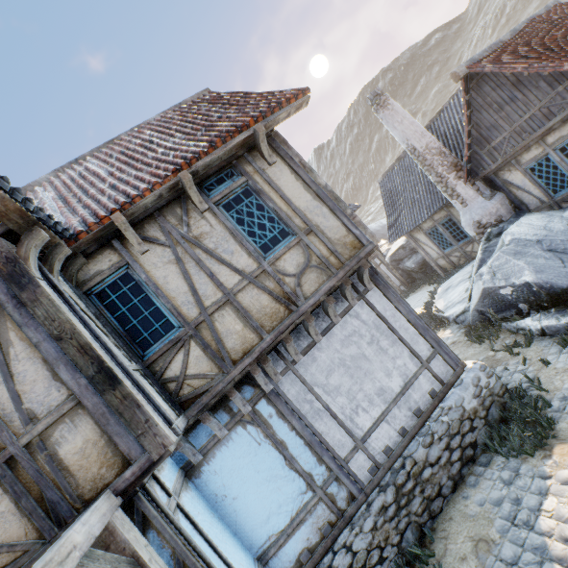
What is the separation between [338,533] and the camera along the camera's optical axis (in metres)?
4.86

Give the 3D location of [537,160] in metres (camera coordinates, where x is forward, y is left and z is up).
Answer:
(9.70, -7.84, 3.83)

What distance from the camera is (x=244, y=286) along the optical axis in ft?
16.6

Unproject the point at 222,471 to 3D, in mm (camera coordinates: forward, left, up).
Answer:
(4795, 974, -2962)

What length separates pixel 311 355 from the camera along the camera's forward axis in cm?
558

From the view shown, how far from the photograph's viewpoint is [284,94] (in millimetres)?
6027

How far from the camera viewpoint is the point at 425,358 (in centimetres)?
602

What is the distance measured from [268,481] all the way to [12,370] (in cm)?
387

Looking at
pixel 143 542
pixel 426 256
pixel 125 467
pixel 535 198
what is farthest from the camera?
pixel 426 256

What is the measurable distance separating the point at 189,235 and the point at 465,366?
19.1 ft

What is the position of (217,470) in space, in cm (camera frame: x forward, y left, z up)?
(479, 105, -294)

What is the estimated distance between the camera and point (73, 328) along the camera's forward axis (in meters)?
3.34

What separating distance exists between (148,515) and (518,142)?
12.7 metres

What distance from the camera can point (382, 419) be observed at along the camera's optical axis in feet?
18.0

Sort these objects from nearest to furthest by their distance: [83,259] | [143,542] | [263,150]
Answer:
[143,542], [83,259], [263,150]

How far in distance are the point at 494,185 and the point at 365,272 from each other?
8.36 m

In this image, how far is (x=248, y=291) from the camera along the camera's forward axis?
16.5ft

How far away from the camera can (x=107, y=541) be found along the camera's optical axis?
264cm

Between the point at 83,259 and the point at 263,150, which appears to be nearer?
the point at 83,259

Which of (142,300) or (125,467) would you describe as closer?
(125,467)

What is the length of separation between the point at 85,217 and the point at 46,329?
199 centimetres

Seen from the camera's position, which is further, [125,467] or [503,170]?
[503,170]

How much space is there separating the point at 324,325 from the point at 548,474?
385cm
